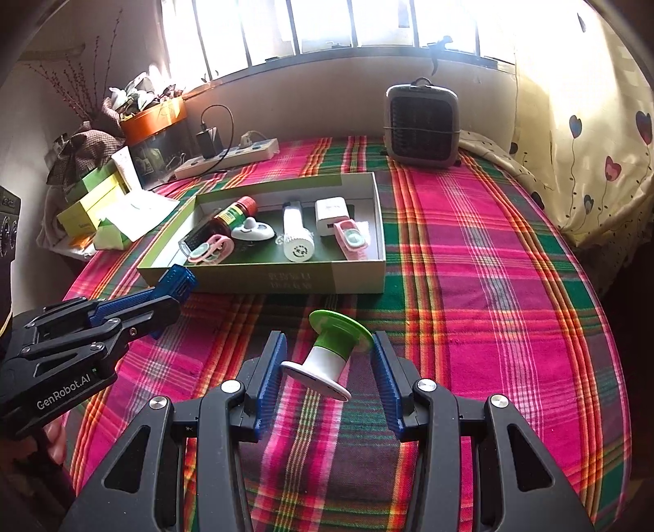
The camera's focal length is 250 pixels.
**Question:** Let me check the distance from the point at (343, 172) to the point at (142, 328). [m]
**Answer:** 0.338 meters.

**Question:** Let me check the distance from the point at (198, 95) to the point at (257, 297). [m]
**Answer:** 0.711 meters.

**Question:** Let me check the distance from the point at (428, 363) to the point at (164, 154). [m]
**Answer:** 0.792 meters.

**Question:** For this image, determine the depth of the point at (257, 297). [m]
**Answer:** 0.209 meters.

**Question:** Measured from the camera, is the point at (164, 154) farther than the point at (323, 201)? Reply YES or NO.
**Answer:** YES.

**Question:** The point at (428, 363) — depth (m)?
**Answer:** 0.148 meters.

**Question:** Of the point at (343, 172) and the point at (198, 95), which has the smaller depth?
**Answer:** The point at (343, 172).

